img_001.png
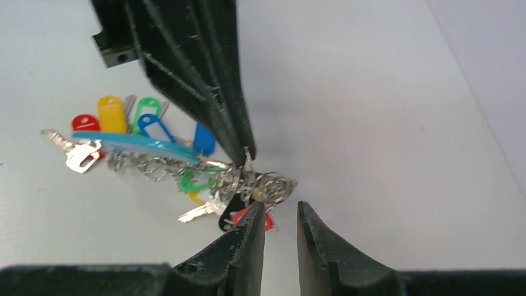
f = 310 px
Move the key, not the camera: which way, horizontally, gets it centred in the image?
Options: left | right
right
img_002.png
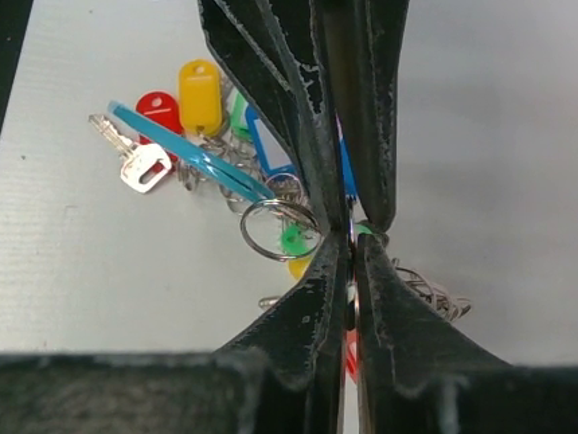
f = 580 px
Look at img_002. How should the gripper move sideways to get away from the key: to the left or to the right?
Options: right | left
right
